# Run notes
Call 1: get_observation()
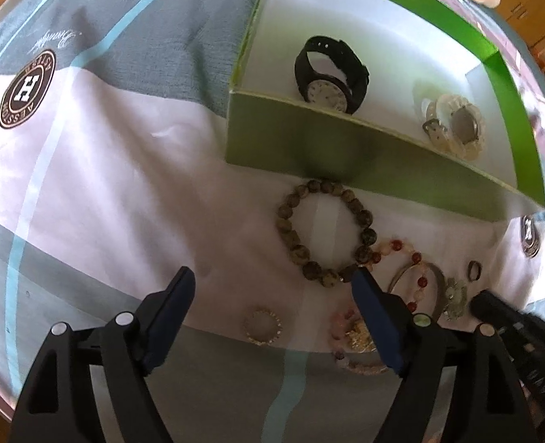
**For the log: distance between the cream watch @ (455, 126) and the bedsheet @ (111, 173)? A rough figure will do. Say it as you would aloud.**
Twenty-eight centimetres.

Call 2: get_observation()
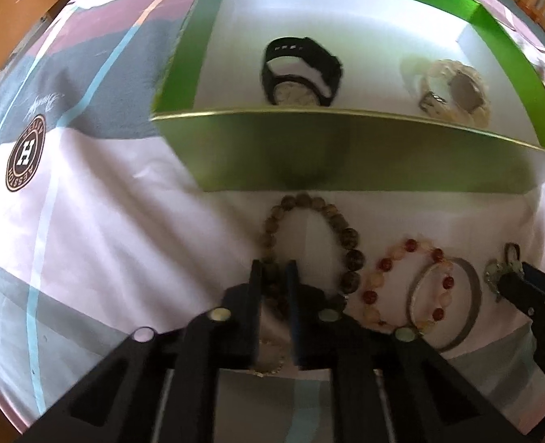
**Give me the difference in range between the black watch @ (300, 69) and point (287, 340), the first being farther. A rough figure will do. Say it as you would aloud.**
Four centimetres.

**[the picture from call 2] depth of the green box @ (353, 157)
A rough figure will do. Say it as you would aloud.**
Ten centimetres.

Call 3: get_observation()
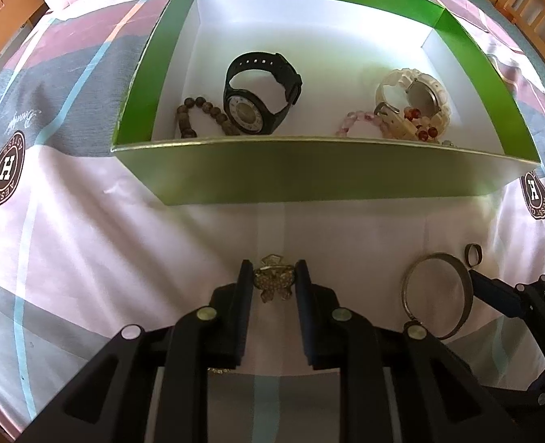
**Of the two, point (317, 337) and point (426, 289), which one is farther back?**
Point (426, 289).

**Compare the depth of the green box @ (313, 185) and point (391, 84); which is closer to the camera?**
The green box @ (313, 185).

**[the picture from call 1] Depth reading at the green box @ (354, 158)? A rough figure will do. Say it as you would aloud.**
Eleven centimetres.

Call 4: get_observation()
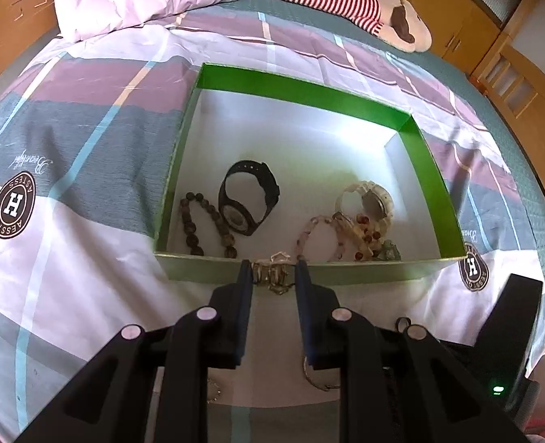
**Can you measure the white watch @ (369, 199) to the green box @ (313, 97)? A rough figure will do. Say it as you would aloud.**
Thirteen centimetres.

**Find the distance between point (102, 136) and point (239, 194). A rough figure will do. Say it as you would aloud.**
Eighteen centimetres.

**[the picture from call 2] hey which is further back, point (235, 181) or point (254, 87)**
Point (254, 87).

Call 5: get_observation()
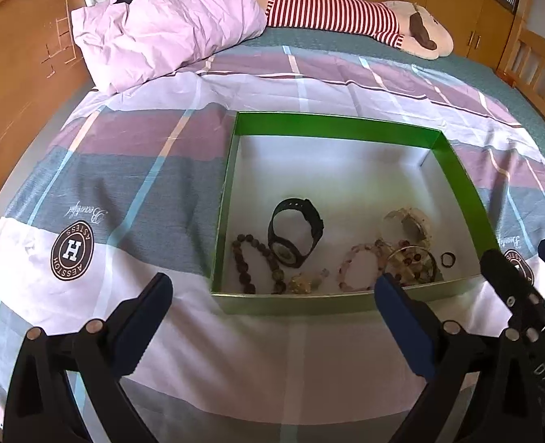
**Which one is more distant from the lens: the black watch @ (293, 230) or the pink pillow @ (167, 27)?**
The pink pillow.

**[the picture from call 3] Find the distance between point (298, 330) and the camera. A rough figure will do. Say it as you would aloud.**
Thirteen centimetres.

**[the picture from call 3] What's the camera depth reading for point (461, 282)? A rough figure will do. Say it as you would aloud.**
Fifteen centimetres.

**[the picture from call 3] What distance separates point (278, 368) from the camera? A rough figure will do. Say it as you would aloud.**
Thirteen centimetres.

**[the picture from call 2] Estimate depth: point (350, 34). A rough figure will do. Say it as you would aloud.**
Seventeen centimetres.

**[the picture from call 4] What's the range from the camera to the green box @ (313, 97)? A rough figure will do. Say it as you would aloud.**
Twenty-six centimetres.

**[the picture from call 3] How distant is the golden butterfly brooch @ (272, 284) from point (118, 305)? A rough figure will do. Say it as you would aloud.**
Ten centimetres.

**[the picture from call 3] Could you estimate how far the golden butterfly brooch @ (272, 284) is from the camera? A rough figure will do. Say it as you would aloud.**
Thirteen centimetres.

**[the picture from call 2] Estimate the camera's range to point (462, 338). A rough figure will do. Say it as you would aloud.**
Twelve centimetres.

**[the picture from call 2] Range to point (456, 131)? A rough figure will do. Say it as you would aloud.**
Seven centimetres.

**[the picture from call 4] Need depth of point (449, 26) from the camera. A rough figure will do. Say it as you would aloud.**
Seventy-seven centimetres.

